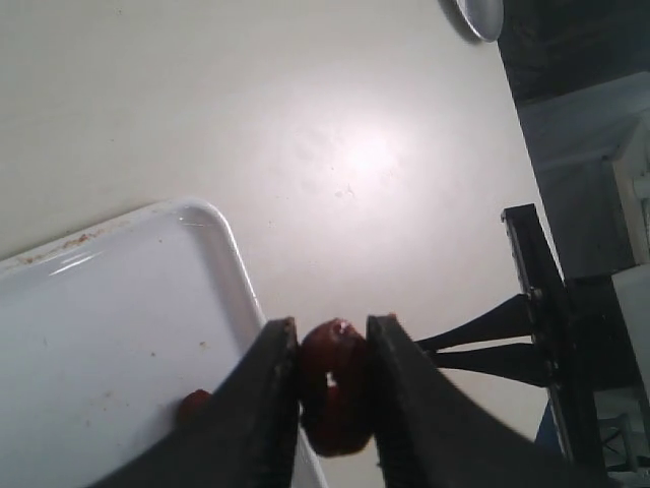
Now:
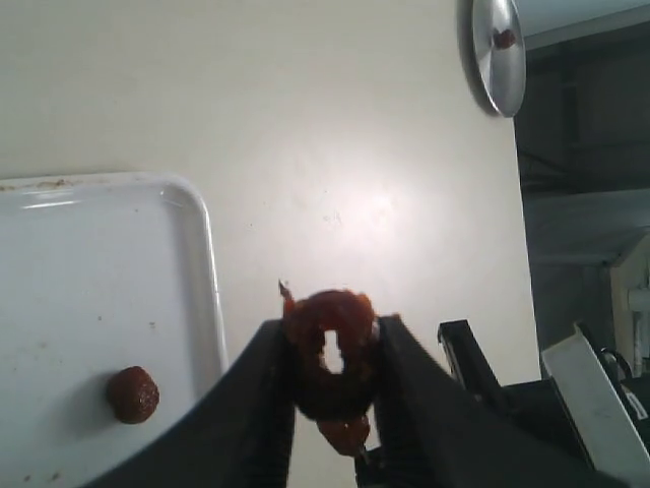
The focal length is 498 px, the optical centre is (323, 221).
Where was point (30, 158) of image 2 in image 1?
[48, 218]
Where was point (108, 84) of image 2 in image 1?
[101, 122]
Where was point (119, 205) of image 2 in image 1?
[143, 241]
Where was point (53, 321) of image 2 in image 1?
[111, 369]
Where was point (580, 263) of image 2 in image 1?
[581, 162]
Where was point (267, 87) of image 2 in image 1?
[254, 78]
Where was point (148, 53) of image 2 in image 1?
[132, 77]
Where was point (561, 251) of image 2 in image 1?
[560, 154]
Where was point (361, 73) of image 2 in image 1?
[341, 35]
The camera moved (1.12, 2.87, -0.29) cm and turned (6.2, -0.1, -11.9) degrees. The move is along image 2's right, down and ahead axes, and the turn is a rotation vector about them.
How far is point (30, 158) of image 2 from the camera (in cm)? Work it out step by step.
In image 1: (48, 218)
Lens distortion: small
Without the rotation = (48, 218) rotated by (-6.2, 0.1, 11.9) degrees = (50, 215)
Disparity in y = 215 − 158 = 57 px
Pixels from centre = 215 − 221 = -6 px
Depth = (focal length × move down − pixels from centre × move ahead) / disparity = (498 × 2.87 − (-6) × (-0.29)) / 57 = (1429.26 − 1.74) / 57 = 1427.52 / 57 = 25.0 cm
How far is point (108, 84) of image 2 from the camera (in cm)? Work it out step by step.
In image 1: (101, 122)
Lens distortion: small
Without the rotation = (101, 122) rotated by (-6.2, 0.1, 11.9) degrees = (126, 134)
Disparity in y = 134 − 84 = 50 px
Pixels from centre = 134 − 221 = -87 px
Depth = (focal length × move down − pixels from centre × move ahead) / disparity = (498 × 2.87 − (-87) × (-0.29)) / 50 = (1429.26 − 25.23) / 50 = 1404.03 / 50 = 28.1 cm
